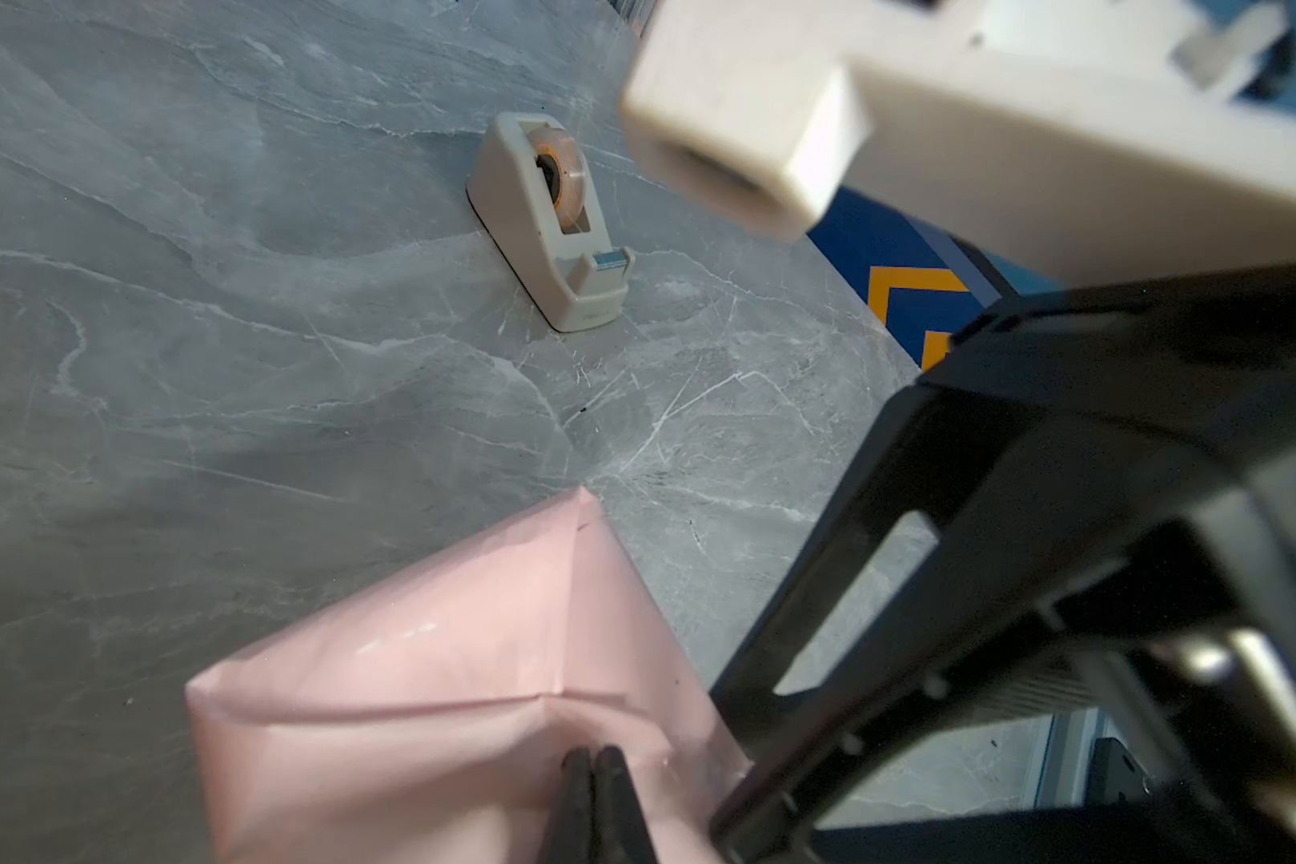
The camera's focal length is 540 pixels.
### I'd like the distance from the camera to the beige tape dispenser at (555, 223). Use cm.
30.9

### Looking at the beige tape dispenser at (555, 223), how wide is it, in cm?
6.7

